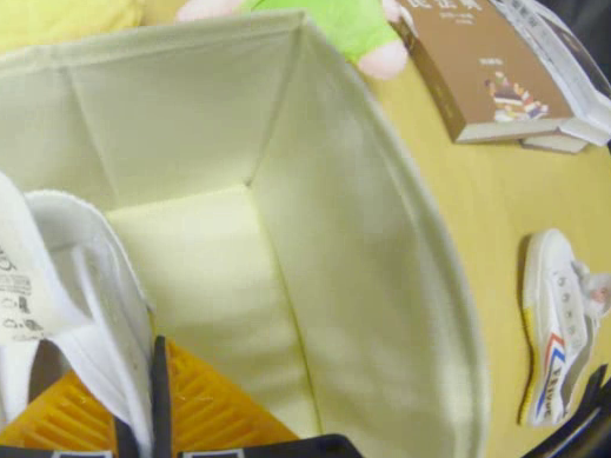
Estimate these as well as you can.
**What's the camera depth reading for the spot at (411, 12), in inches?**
16.0 inches

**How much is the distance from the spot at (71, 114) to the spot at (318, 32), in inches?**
4.1 inches

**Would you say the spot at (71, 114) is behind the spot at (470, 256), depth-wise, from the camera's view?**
no

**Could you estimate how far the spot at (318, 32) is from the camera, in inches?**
5.1 inches

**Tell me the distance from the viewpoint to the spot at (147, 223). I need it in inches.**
9.3 inches

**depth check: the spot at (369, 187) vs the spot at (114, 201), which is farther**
the spot at (114, 201)

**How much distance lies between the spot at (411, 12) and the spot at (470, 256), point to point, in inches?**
13.0 inches

